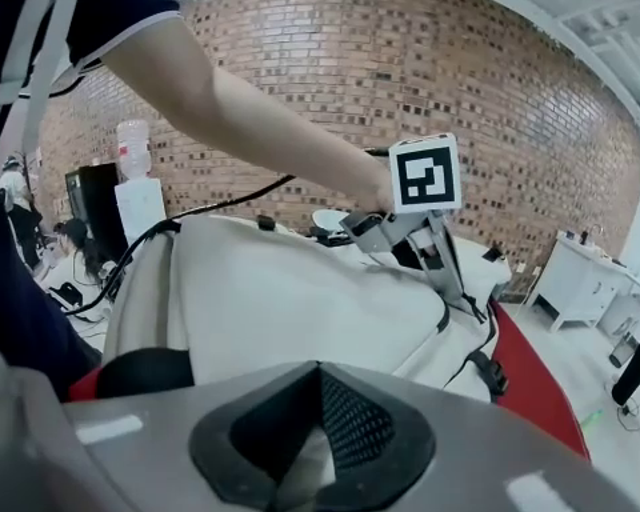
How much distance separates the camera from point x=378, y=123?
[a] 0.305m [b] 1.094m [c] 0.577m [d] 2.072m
[b] 1.094m
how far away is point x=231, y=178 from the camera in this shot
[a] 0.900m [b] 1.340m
[b] 1.340m
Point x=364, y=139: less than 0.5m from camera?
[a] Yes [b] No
[b] No
